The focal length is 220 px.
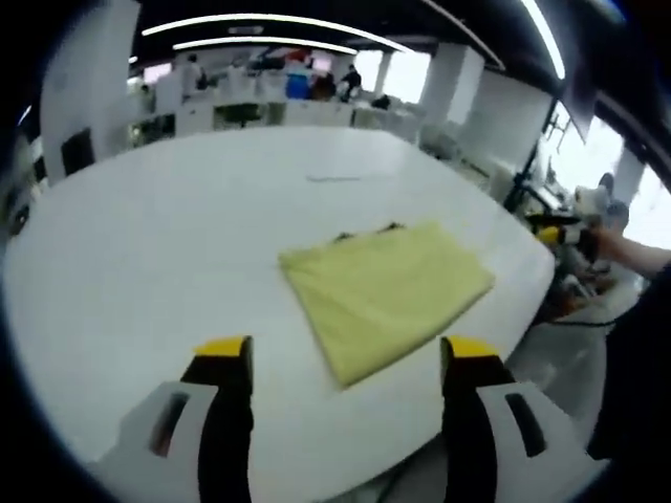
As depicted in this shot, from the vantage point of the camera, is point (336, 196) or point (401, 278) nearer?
point (401, 278)

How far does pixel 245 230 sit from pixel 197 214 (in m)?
0.12

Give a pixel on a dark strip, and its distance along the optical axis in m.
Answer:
[393, 226], 0.452 m

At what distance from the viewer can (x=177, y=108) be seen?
1.35m

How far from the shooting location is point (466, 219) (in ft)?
1.90

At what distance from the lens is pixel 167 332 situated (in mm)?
200

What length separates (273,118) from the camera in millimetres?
2388

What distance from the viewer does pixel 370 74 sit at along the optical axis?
474.3cm

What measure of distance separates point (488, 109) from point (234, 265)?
5533mm

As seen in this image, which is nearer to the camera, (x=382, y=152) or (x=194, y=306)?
(x=194, y=306)

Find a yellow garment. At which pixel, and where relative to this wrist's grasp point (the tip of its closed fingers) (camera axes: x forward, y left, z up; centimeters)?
[383, 293], offset (20.0, -6.0, -2.1)

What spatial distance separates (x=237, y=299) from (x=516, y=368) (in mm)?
454

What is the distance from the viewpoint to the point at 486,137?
3.78m

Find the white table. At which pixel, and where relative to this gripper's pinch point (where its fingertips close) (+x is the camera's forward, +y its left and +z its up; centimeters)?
(157, 262), offset (14.4, 30.2, 2.3)

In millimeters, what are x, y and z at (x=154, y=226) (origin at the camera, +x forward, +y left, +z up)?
(319, 374, 37)

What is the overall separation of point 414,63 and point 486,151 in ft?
8.83

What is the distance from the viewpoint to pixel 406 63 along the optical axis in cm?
394.6

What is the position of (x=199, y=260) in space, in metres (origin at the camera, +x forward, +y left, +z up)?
(0.296, 0.227, -0.023)

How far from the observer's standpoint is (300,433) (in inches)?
6.45

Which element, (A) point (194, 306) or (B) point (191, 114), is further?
(B) point (191, 114)
